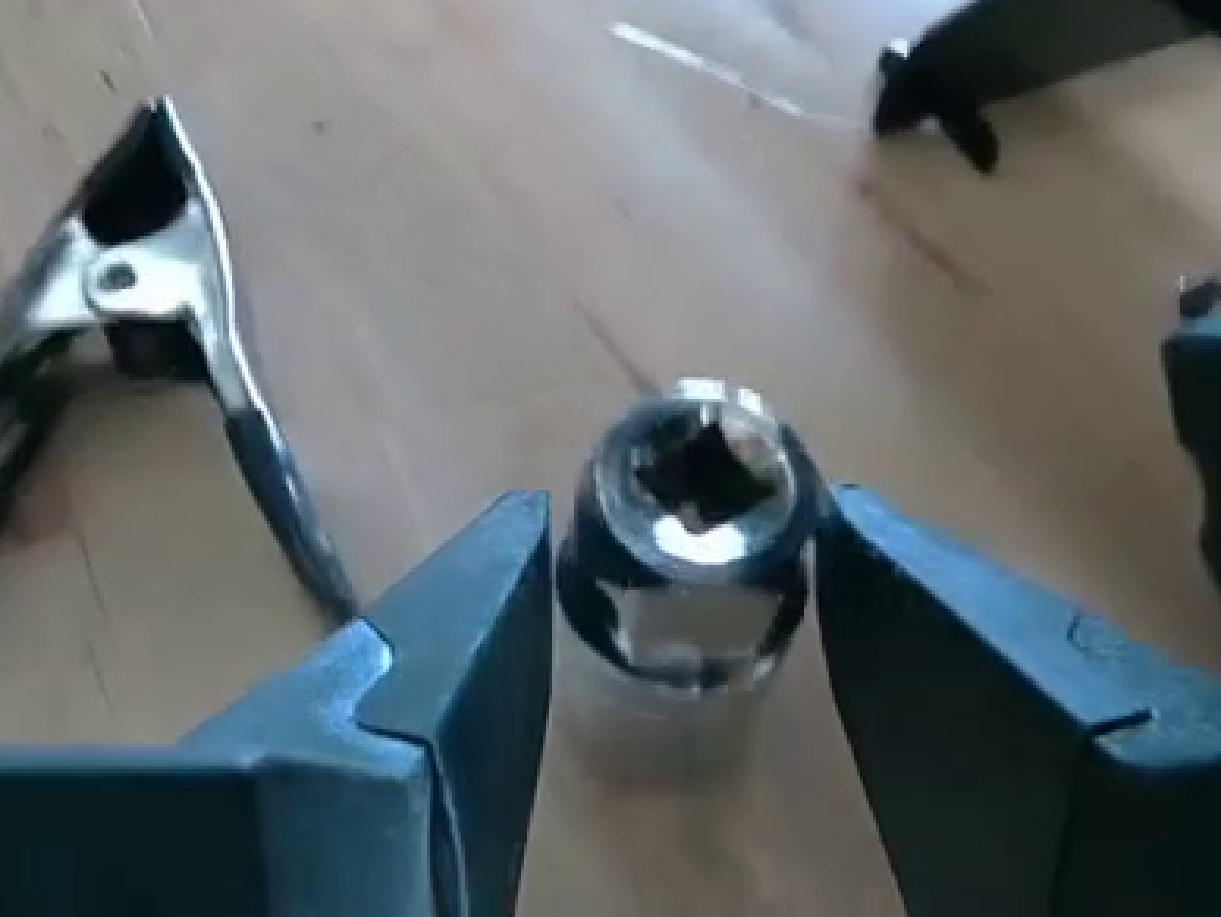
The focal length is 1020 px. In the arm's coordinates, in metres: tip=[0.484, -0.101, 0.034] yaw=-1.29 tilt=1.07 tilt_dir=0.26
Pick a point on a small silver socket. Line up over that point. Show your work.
Small silver socket: pixel (676, 541)
Where the gripper would land: (694, 529)
Offset right in the image ≈ -0.004 m
Offset up in the image ≈ -0.009 m
Image right, in the arm's axes = (cos(yaw), sin(yaw)) = (cos(-1.29), sin(-1.29)) = (0.277, -0.961)
Image up, in the arm's axes = (-sin(yaw), cos(yaw)) = (0.961, 0.277)
Move = offset right × image right + offset up × image up = -0.004 × (0.277, -0.961) + (-0.009) × (0.961, 0.277) = (-0.010, 0.001) m
New position = tip + move = (0.484, -0.101) + (-0.010, 0.001) = (0.474, -0.100) m
Length of the move = √((-0.010)² + 0.001²) = 0.010 m
Lined up to begin with (within 0.02 m)? 0.010 < 0.02, so yes
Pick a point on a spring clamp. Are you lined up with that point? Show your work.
Spring clamp: pixel (42, 400)
Where the gripper would land: (694, 529)
Offset right in the image ≈ -0.095 m
Offset up in the image ≈ 0.039 m
Image right, in the arm's axes = (cos(yaw), sin(yaw)) = (cos(-1.29), sin(-1.29)) = (0.277, -0.961)
Image up, in the arm's axes = (-sin(yaw), cos(yaw)) = (0.961, 0.277)
Move = offset right × image right + offset up × image up = -0.095 × (0.277, -0.961) + 0.039 × (0.961, 0.277) = (0.011, 0.102) m
New position = tip + move = (0.484, -0.101) + (0.011, 0.102) = (0.495, 0.001) m
Length of the move = √(0.011² + 0.102²) = 0.103 m
Lined up (within 0.02 m)? 0.103 ≥ 0.02, so no
